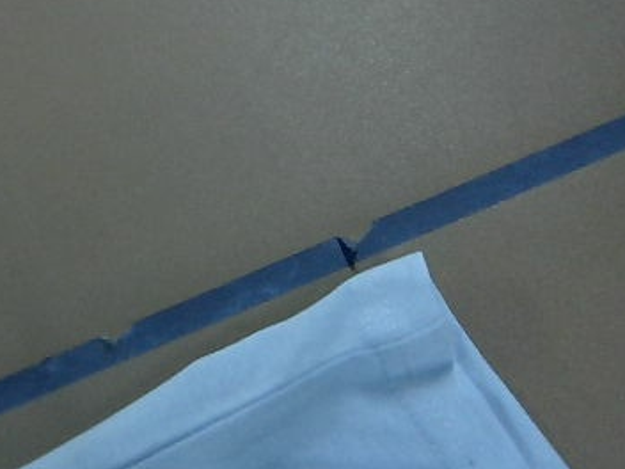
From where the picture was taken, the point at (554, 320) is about 243 millimeters away.
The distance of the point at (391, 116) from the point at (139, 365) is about 112 millimeters.
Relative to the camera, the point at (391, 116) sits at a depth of 269 millimeters.
